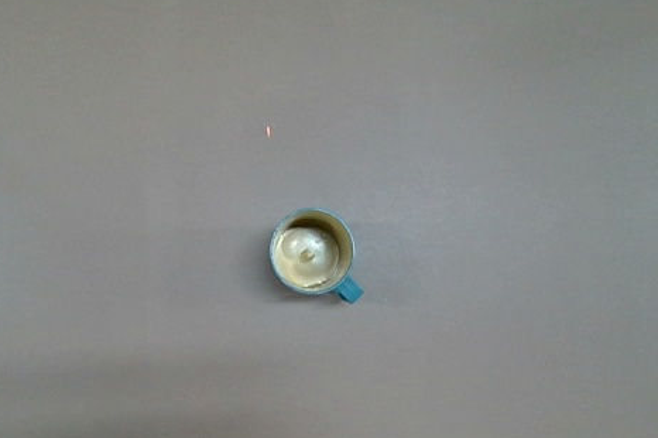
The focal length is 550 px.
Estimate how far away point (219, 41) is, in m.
0.613
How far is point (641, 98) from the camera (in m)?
0.618
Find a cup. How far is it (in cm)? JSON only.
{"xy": [311, 245], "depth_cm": 61.9}
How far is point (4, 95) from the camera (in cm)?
61.3
